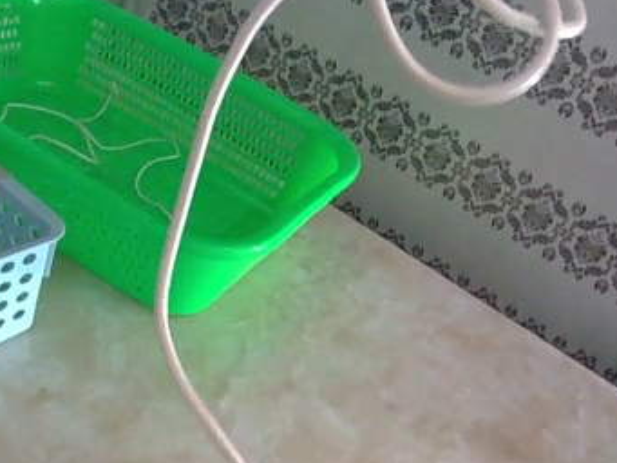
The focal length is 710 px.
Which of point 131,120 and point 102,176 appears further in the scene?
point 131,120

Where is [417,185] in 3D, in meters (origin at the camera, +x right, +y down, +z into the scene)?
(0.117, -0.049, 0.769)

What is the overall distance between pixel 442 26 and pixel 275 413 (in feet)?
1.383

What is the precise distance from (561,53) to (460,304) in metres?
0.248

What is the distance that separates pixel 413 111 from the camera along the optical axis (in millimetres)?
747

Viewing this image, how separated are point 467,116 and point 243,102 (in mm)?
225

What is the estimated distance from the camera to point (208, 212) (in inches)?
25.35

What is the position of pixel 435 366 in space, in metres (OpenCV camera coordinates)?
(0.104, 0.111, 0.579)

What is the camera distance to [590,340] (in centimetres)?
72.1

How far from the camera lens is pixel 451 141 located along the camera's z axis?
735mm

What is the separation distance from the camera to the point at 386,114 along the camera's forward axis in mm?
762

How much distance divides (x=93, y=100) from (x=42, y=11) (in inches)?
3.63

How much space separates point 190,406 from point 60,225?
141 mm

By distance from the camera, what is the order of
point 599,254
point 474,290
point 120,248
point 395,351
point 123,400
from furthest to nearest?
point 474,290 → point 599,254 → point 395,351 → point 120,248 → point 123,400

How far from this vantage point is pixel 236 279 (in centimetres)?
52.6

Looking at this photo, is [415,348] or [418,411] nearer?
[418,411]

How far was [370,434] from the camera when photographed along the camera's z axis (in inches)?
19.39

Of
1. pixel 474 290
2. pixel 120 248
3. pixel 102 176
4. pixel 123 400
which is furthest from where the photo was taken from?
pixel 474 290

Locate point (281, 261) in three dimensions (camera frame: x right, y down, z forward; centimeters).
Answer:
(-2.4, 2.7, 62.6)

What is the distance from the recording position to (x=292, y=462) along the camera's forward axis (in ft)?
1.474

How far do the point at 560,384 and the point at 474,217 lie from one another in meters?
0.203

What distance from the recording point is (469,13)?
686 millimetres

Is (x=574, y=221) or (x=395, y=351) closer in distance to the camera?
(x=395, y=351)
